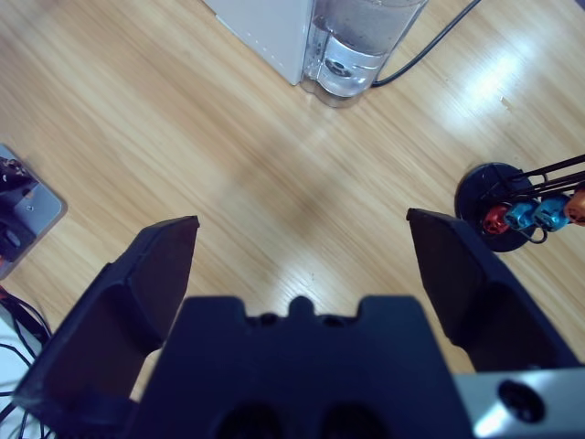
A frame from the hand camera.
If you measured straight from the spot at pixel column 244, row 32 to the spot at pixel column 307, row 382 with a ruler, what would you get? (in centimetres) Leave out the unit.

36.2

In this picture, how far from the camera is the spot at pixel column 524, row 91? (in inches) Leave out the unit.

14.0

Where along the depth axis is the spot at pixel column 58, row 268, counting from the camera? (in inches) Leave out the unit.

11.1

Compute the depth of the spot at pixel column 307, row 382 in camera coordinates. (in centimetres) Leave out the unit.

4.4

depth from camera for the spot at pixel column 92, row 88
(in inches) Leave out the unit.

11.7

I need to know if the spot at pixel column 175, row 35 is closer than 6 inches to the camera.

No

